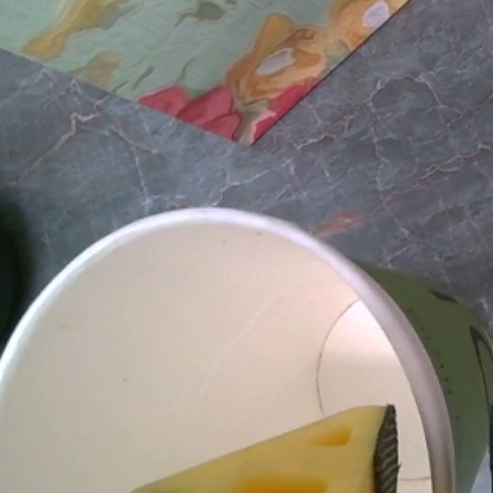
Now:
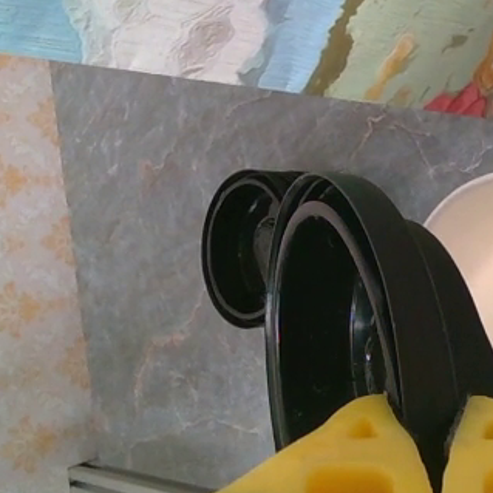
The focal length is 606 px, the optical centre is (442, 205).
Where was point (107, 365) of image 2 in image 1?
out of view
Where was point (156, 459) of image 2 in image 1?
out of view
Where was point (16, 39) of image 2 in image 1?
out of view
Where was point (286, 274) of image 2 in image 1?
moved
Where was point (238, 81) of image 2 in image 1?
out of view
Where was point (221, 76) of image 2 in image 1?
out of view
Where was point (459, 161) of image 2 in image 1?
[190, 195]
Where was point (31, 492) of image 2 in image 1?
out of view
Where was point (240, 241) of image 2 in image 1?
out of view
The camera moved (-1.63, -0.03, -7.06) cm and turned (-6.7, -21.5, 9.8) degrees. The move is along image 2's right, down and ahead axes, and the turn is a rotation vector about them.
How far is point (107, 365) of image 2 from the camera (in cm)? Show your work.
In image 1: out of view, so can't triangulate
Estimated depth ≈ 58.8 cm
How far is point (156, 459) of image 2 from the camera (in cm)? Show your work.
In image 1: out of view, so can't triangulate
Estimated depth ≈ 53.8 cm
